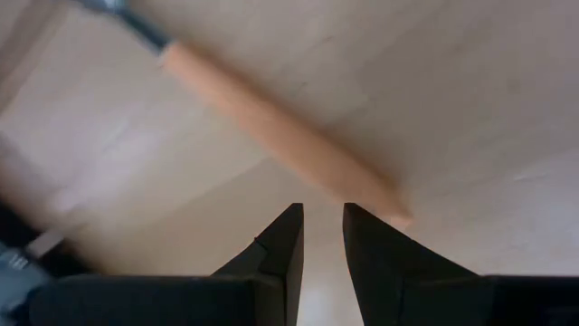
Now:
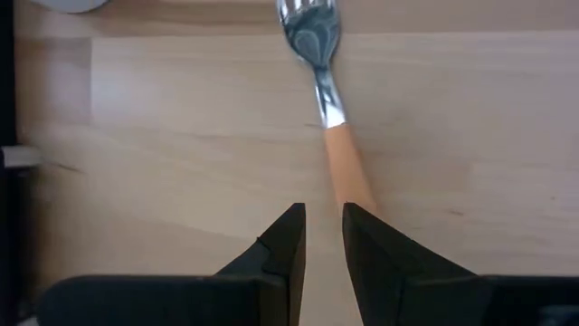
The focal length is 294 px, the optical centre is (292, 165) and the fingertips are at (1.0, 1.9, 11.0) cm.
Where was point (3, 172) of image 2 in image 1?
[43, 259]
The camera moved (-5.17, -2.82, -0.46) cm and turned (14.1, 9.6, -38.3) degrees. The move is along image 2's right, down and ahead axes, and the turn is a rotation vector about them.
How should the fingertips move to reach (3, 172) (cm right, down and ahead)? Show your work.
Same point in image 1: (43, 259)
Lens distortion: small
Corrected for the turn = (43, 259) rotated by (-14.1, -9.6, 38.3) degrees = (-100, 121)
Shift in x = -100 − 3 = -103 px
Pixels from centre = -100 − 292 = -392 px
Depth = (focal length × move right − pixels from centre × move ahead) ÷ shift = (294 × (-5.17) − (-392) × (-0.46)) ÷ (-103) = (-1519.98 − 180.32) ÷ (-103) = -1700.3 ÷ (-103) = 16.5 cm
Right of the camera ≈ -16.4 cm
Down from the camera ≈ 0.4 cm
Offset = (right, down, depth) − fingertips = (-16.4, 0.4, 16.5) − (1.0, 1.9, 11.0) = (-17.4, -1.5, 5.5) cm
If I closed now, would that point be between the fingertips? no
